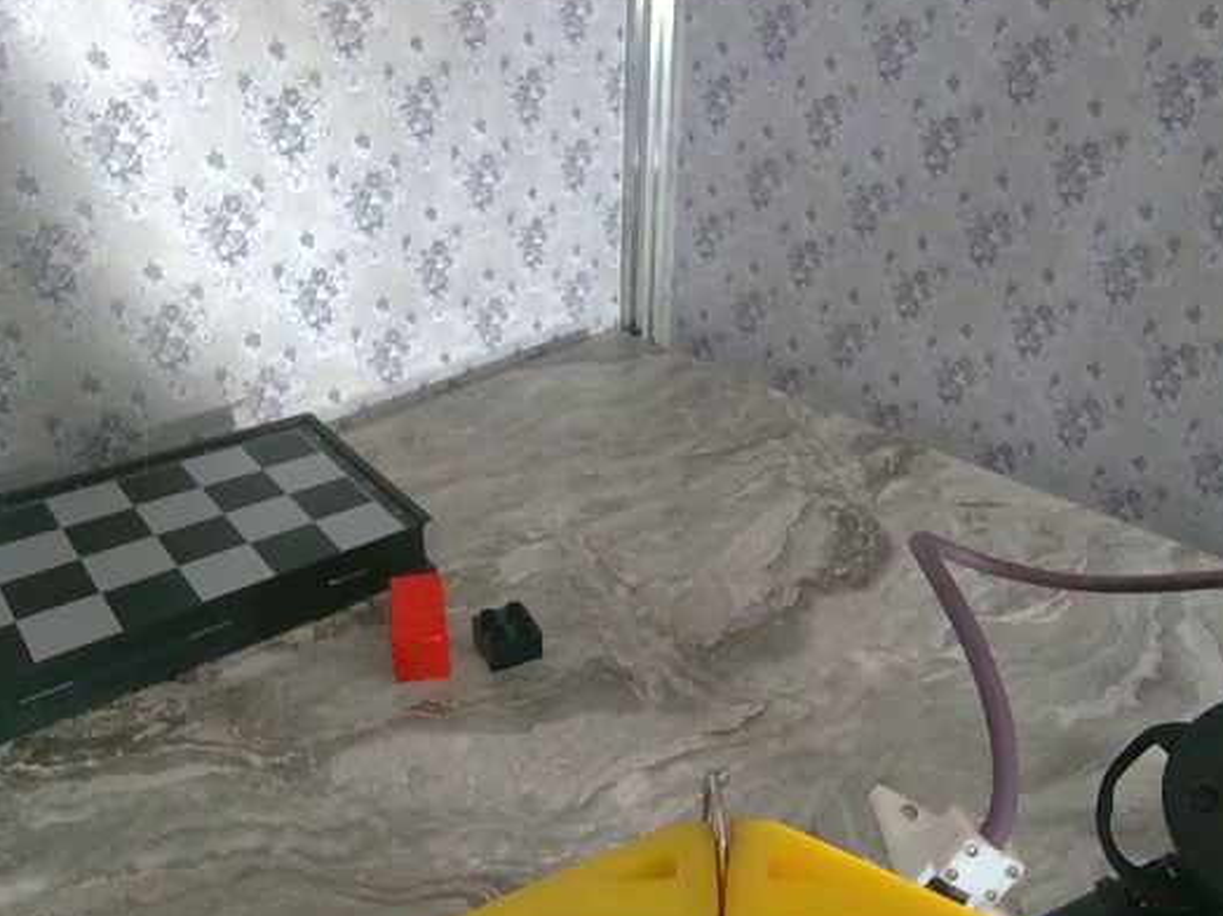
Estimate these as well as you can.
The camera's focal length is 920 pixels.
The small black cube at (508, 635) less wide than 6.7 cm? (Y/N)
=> Y
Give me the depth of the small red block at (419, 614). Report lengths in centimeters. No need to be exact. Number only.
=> 52
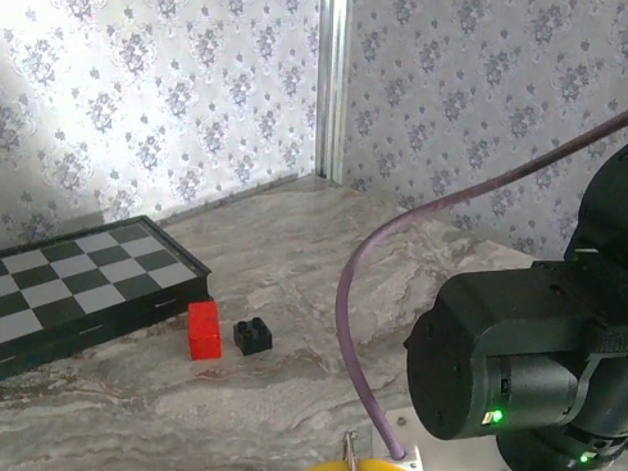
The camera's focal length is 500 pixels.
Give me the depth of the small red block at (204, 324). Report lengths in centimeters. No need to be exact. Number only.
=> 51
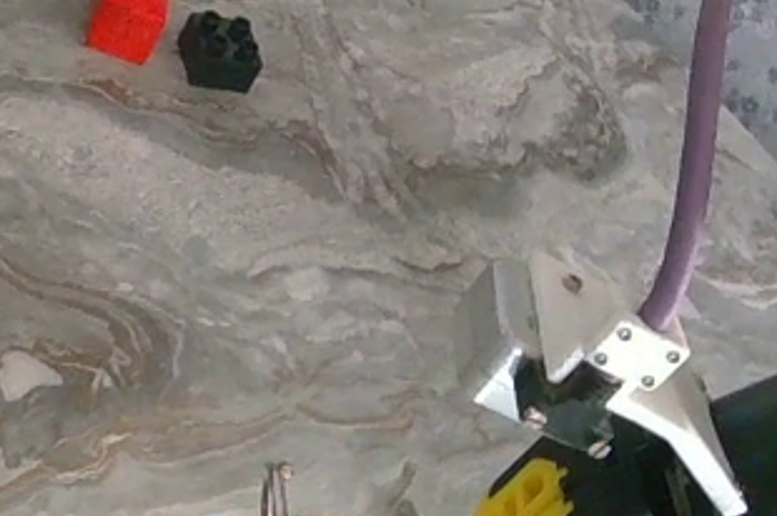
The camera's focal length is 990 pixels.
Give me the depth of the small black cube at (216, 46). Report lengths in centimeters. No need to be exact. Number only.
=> 46
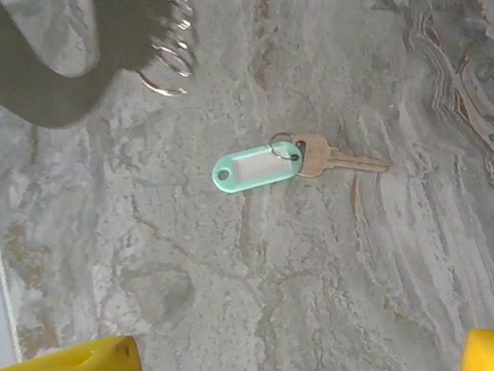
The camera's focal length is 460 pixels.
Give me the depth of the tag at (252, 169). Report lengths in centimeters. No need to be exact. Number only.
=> 25
